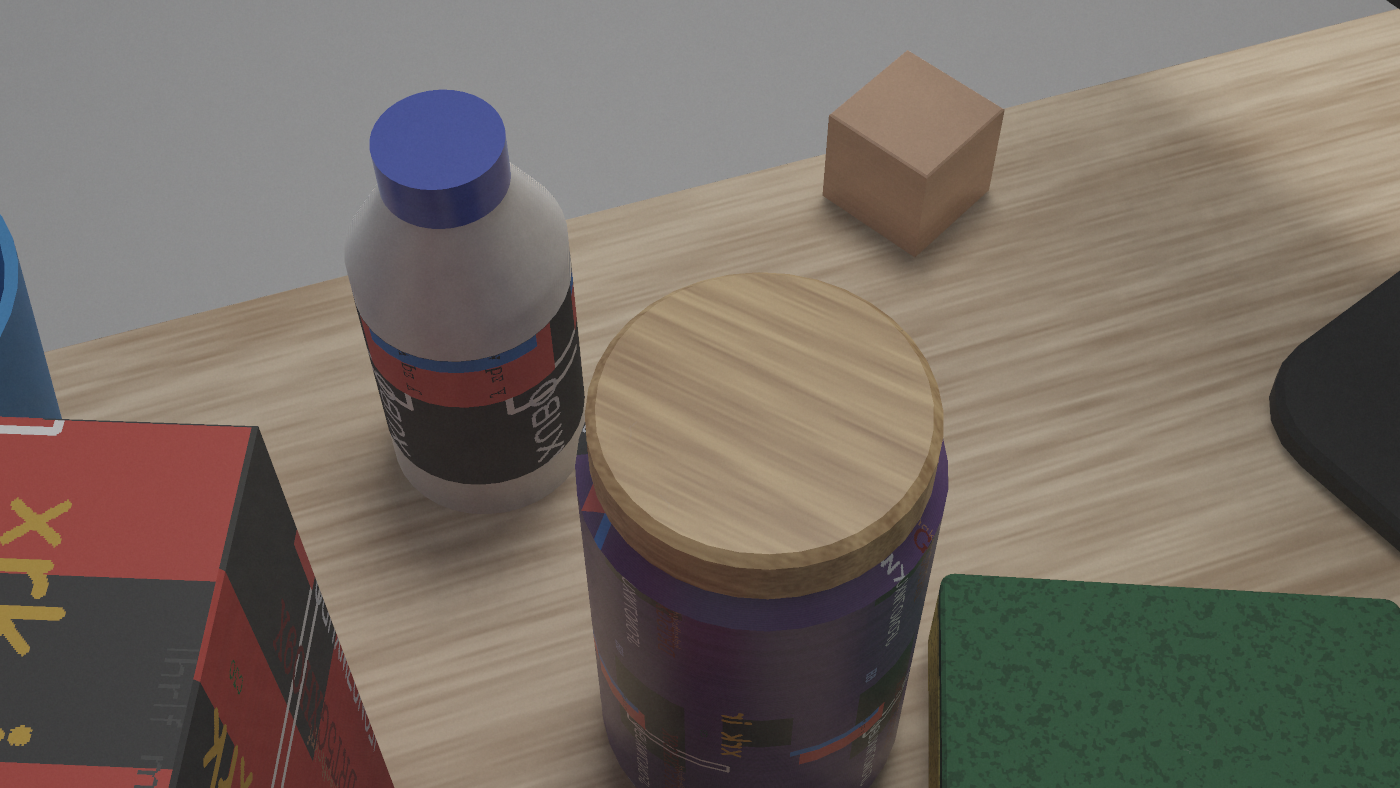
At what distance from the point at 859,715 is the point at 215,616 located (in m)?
0.15

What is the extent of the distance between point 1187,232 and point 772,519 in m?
0.26

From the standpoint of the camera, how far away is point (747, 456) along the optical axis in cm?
32.3

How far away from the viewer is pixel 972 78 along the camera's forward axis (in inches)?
60.43

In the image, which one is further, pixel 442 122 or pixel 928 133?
pixel 928 133

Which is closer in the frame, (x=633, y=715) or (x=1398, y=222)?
(x=633, y=715)

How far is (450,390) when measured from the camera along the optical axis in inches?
16.61

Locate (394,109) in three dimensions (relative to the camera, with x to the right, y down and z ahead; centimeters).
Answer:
(-6.8, -6.4, 39.4)

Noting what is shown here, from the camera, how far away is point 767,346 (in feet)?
1.11

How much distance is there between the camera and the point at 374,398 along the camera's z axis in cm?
49.1

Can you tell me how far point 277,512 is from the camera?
29.9cm

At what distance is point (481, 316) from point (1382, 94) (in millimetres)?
316

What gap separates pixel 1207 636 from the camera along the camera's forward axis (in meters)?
0.41

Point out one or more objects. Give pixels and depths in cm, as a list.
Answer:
- jar (758, 532): 31.4 cm

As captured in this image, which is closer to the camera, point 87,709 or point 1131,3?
point 87,709

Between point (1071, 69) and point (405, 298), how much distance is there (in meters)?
1.23

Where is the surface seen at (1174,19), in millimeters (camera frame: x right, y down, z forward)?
(424, -335, 1576)

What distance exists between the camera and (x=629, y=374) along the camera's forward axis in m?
0.33
